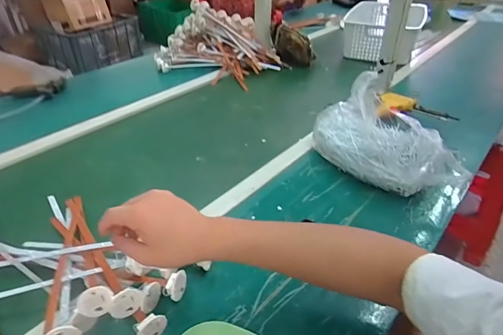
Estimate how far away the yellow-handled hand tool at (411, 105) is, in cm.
88.7
